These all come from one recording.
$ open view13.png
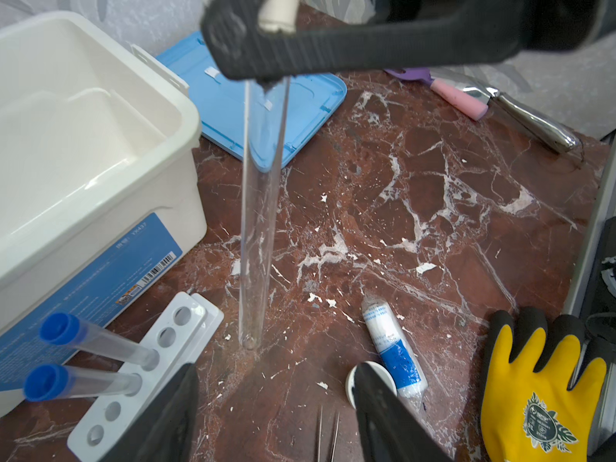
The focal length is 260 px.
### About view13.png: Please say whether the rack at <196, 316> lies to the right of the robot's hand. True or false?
False.

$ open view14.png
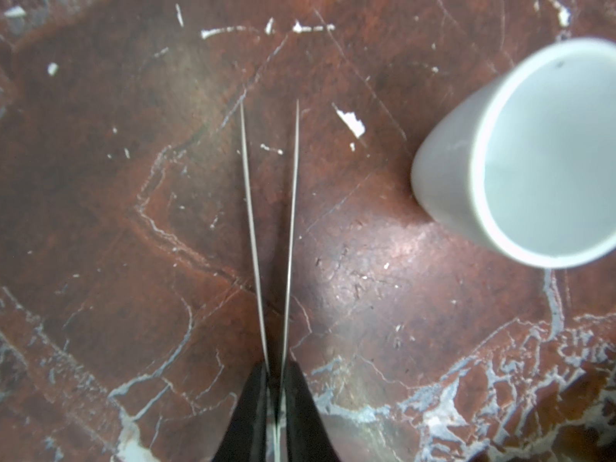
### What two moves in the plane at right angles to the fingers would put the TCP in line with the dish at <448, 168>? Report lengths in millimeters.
Right: 44 mm and up: 72 mm.

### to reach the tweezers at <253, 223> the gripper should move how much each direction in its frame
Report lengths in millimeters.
Left: 7 mm, up: 49 mm and forward: 21 mm.

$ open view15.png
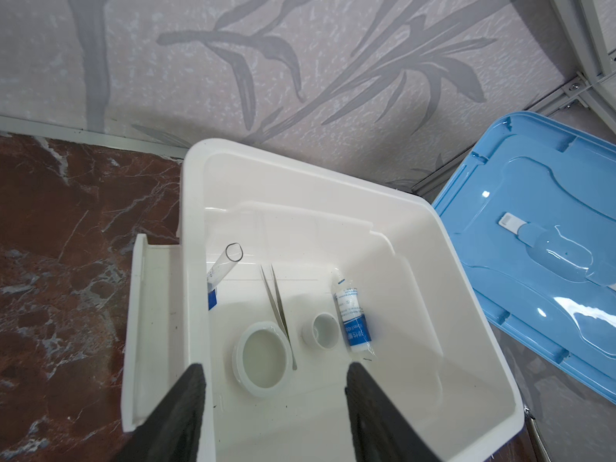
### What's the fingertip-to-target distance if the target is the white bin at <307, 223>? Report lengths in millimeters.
237 mm.

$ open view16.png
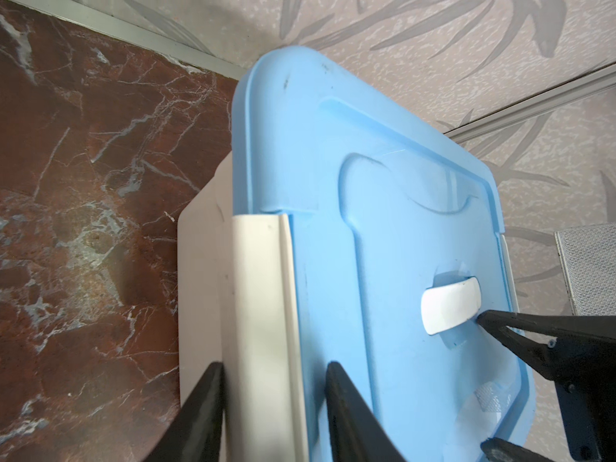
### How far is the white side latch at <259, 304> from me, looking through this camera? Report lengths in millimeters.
83 mm.

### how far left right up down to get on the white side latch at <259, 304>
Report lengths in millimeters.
Left: 4 mm and up: 30 mm.

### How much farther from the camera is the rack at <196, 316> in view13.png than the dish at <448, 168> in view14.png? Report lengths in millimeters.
192 mm.

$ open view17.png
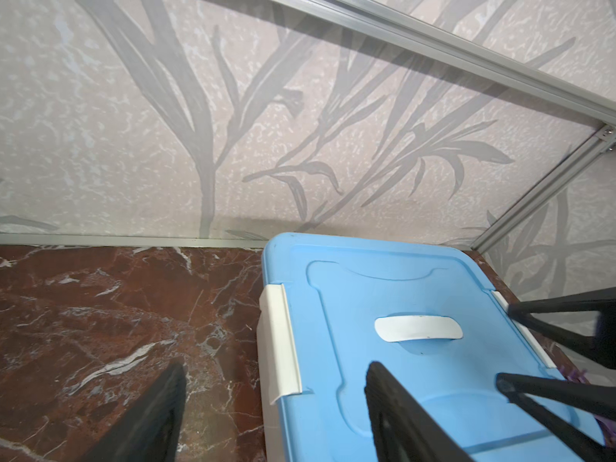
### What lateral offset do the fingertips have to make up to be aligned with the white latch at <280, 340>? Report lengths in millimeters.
Right: 6 mm.

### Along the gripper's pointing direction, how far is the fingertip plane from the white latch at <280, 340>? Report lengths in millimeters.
104 mm.

